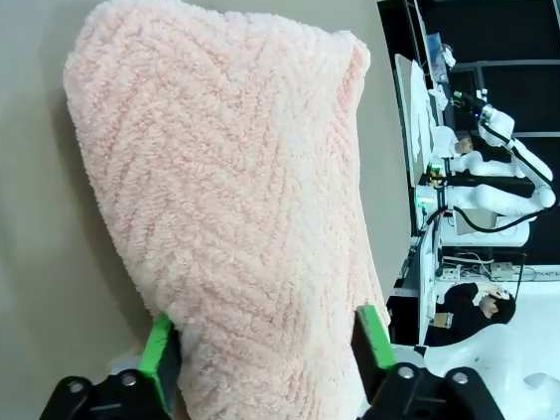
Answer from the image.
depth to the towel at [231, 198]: 12.2 centimeters.
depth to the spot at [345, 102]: 21.3 centimeters.
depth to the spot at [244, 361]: 13.1 centimeters.
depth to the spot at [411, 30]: 320.9 centimeters.
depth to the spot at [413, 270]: 185.8 centimeters.
